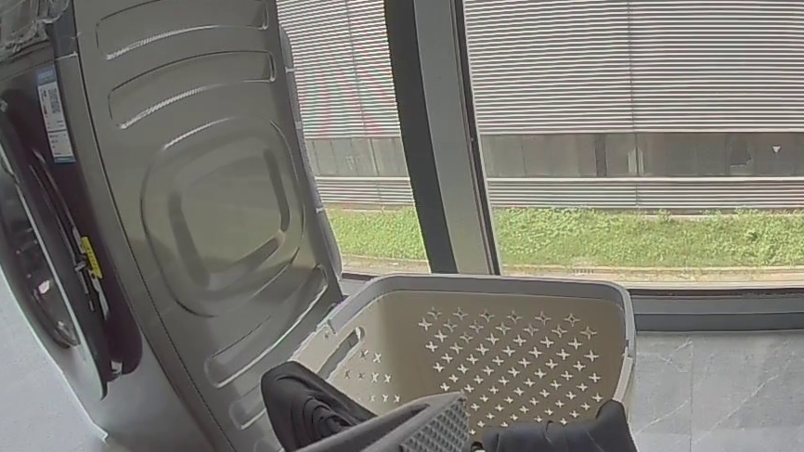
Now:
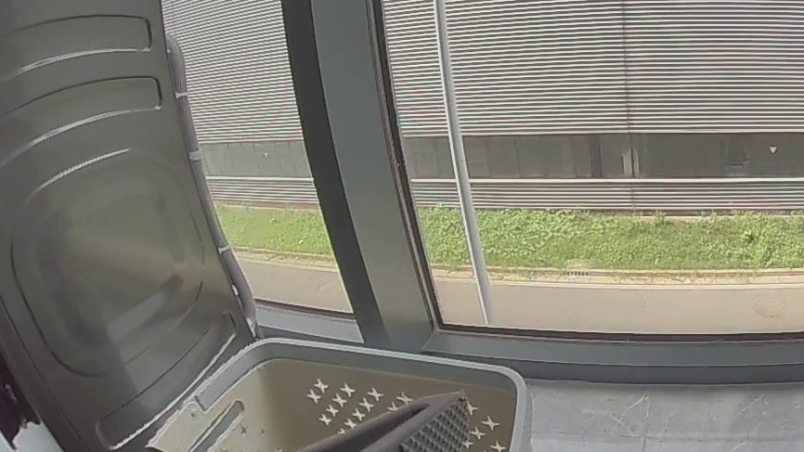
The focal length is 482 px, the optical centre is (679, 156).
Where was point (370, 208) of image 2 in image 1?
[451, 173]
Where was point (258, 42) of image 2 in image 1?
[338, 27]
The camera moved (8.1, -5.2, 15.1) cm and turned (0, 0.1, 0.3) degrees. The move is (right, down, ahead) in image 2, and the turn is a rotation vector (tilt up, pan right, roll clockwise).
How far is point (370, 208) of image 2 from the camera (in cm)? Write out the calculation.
In image 1: (451, 173)
Lens distortion: too large to triangulate
Depth ≈ 73.4 cm
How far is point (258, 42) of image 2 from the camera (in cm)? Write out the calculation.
In image 1: (338, 27)
Lens distortion: too large to triangulate
Depth ≈ 74.5 cm
